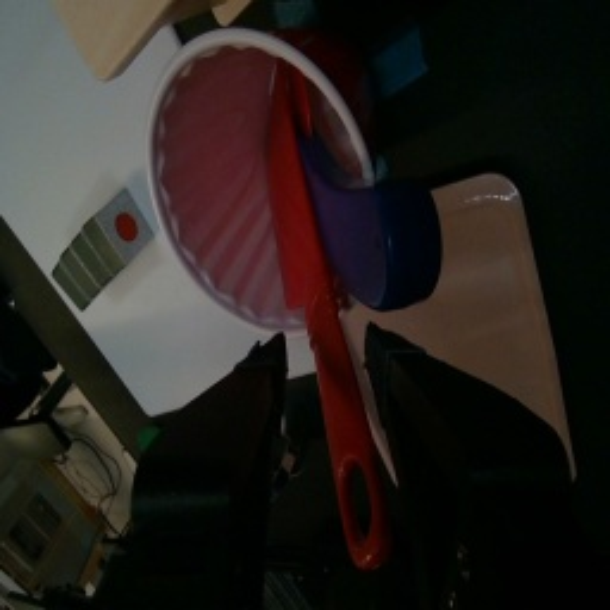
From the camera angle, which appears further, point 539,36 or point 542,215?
point 542,215

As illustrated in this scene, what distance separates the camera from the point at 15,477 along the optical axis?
207.7 centimetres

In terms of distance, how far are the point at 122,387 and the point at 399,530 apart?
0.338 meters

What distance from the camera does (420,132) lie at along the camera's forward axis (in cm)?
21.2

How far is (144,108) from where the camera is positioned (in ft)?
0.835

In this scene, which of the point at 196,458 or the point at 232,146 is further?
the point at 232,146

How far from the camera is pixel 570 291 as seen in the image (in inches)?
8.93

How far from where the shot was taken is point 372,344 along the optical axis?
134 millimetres

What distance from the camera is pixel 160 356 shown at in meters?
0.385

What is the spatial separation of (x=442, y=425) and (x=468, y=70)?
165mm

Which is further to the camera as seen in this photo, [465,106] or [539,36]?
[465,106]

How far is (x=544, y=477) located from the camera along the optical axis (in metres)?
0.070

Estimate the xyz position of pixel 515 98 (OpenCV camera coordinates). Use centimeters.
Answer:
(10.8, -8.0, 19.0)

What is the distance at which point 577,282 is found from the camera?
0.223 meters

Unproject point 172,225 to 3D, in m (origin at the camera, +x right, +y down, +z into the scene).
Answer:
(-0.061, -0.027, 0.169)

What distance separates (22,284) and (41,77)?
20.9 cm

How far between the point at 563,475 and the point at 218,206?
166 mm

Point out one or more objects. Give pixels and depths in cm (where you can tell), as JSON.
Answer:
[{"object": "blue knife", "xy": [382, 239]}, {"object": "red knife", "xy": [306, 239], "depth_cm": 15.6}]
